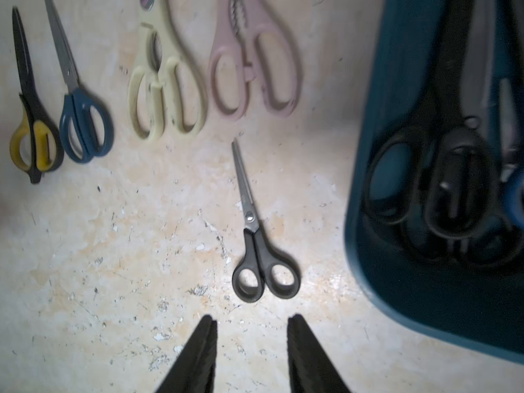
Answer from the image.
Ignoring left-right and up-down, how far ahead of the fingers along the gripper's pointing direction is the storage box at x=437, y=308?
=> Approx. 2.7 cm.
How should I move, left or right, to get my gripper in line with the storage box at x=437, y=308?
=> Right, judging by the image.
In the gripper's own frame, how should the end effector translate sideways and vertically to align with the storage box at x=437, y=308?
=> Move 11.0 cm to the right and 2.0 cm down.
